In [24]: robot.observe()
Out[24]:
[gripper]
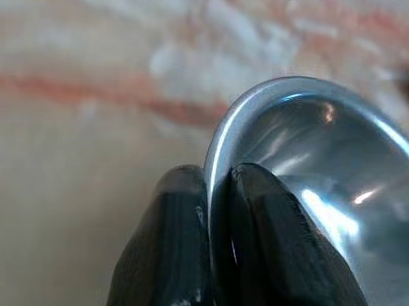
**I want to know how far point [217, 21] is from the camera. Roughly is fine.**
About 238 mm

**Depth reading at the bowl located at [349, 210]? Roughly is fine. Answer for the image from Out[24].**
About 165 mm

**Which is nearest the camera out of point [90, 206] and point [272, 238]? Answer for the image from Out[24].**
Point [272, 238]

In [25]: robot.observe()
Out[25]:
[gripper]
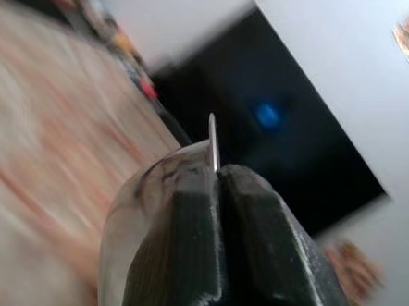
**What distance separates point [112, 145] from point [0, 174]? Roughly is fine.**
About 271 mm

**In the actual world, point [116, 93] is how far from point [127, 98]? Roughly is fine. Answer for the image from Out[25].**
About 42 mm

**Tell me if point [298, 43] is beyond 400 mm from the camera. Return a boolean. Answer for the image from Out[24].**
False

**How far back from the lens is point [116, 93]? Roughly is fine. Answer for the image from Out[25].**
About 787 mm

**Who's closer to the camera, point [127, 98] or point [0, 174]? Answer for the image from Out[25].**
Point [0, 174]

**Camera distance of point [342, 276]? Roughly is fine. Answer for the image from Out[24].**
About 61 mm

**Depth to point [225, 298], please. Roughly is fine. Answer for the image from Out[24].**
About 77 mm

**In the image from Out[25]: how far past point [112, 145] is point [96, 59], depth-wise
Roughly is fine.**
About 274 mm

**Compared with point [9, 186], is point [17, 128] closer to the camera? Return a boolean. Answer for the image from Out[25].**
False

